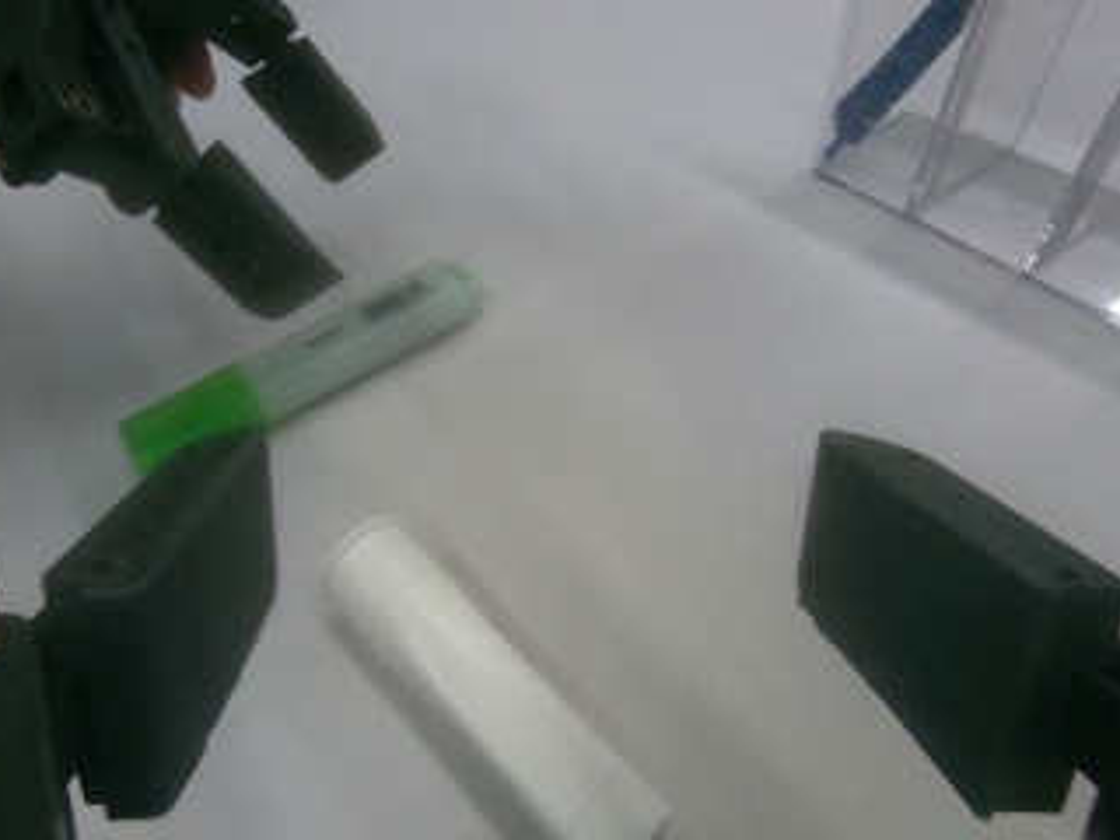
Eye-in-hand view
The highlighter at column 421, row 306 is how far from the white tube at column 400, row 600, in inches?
4.2 in.
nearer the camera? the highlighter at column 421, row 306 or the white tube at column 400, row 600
The white tube.
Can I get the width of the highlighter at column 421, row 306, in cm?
2.1 cm.
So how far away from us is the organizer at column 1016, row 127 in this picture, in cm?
21.2 cm.
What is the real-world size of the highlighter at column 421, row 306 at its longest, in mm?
117 mm.
